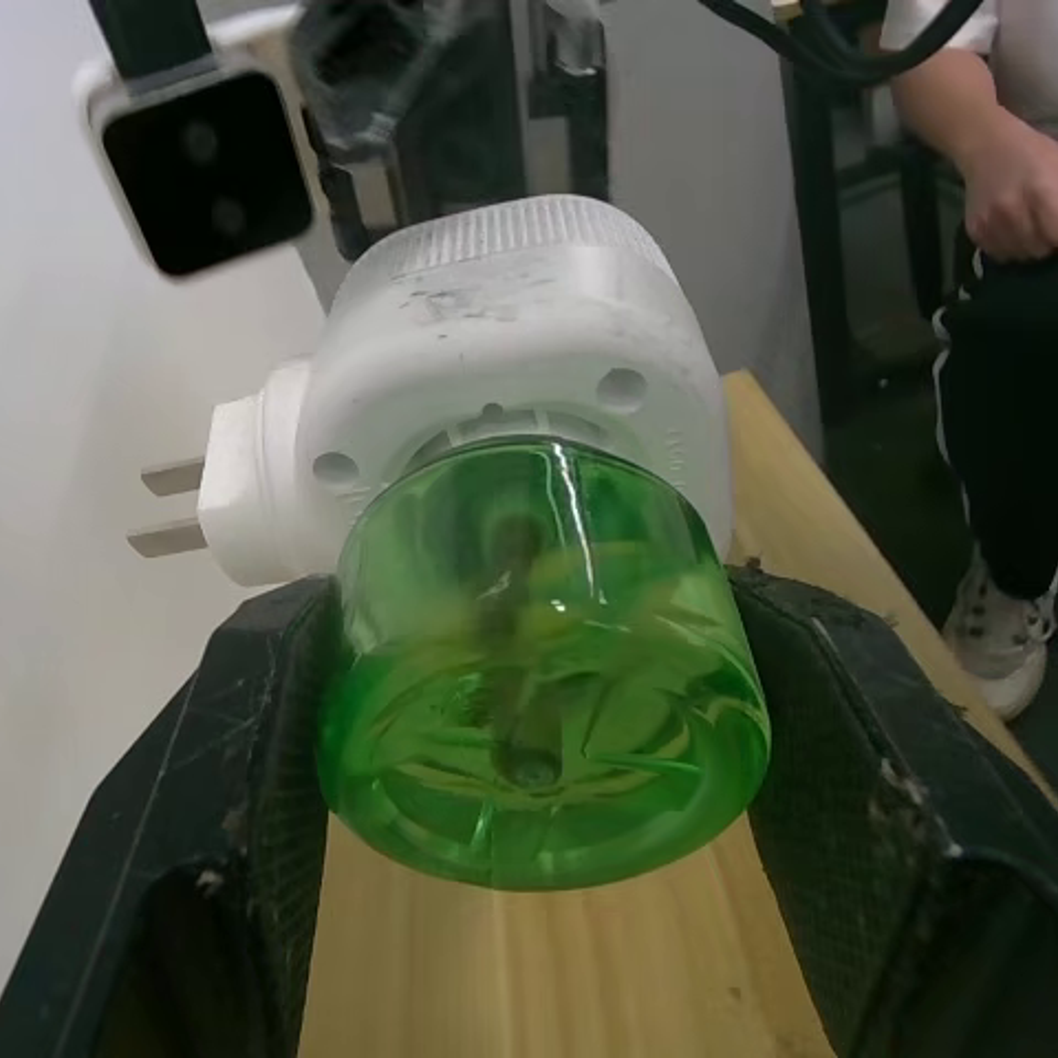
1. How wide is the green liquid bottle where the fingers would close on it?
0.036 m or so.
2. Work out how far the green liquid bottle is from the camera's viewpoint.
Depth: 0.079 m.
